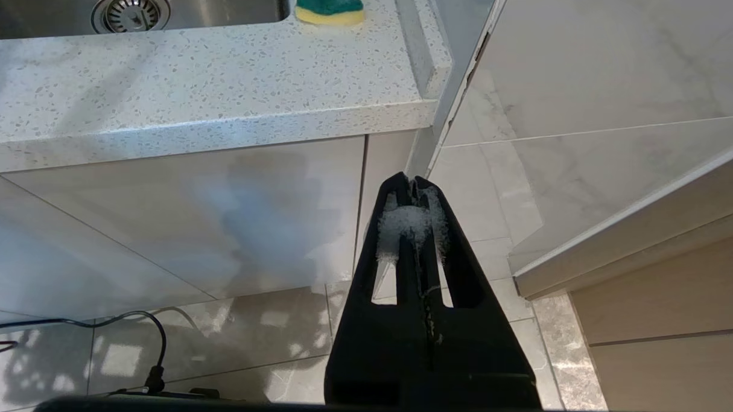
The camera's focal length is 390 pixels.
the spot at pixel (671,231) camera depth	0.539 m
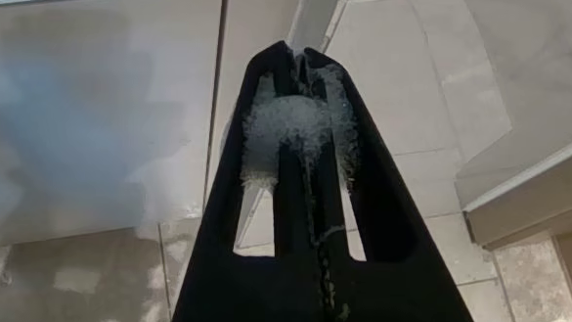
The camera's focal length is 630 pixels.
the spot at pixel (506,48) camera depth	0.441 m
